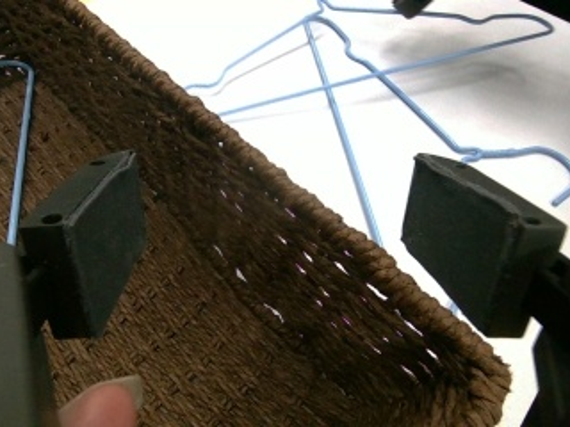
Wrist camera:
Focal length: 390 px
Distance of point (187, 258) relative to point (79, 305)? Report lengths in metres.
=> about 0.171 metres
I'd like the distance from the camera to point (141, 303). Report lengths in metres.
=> about 0.224 metres
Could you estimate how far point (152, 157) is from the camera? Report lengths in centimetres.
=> about 22.9 centimetres
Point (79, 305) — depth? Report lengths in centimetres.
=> about 7.5 centimetres
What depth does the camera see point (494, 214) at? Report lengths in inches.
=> about 3.3 inches
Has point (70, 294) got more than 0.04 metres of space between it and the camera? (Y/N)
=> Y
